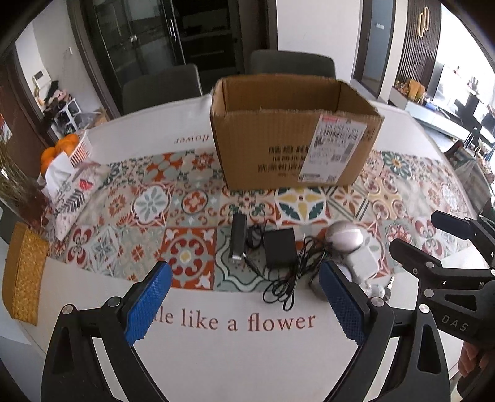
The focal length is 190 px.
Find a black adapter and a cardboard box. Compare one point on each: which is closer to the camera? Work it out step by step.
Black adapter: pixel (281, 251), depth: about 24.1 cm
Cardboard box: pixel (265, 117), depth: about 20.3 cm
Depths: 20.3 < 24.1
Closer to the camera: cardboard box
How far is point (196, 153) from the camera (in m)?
0.40
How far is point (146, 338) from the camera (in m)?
0.21
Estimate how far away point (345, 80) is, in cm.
110.2
